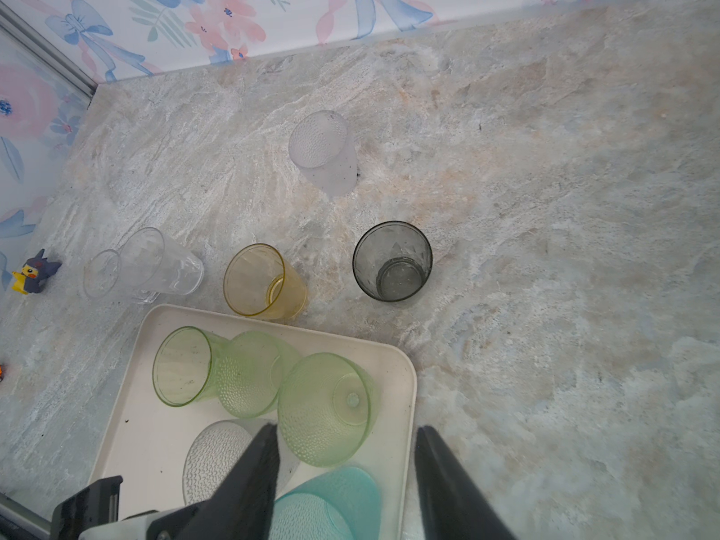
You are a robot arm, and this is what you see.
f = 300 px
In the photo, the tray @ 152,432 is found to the left of the gripper.
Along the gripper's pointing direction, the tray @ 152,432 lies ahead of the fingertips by 0.20 m.
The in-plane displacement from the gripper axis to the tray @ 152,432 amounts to 0.24 m left and 0.26 m down.
